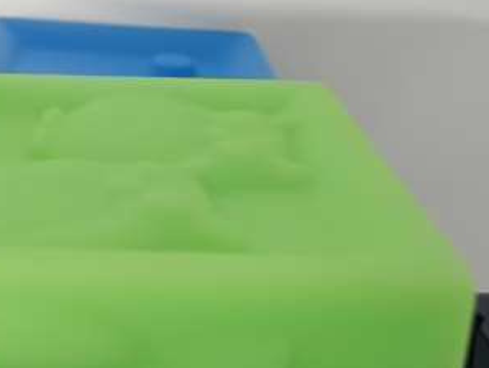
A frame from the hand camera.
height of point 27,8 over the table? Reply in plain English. Relative to the table, the height of point 27,8 is 0 mm.
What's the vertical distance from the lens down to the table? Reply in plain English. The lens's height over the table is 164 mm.
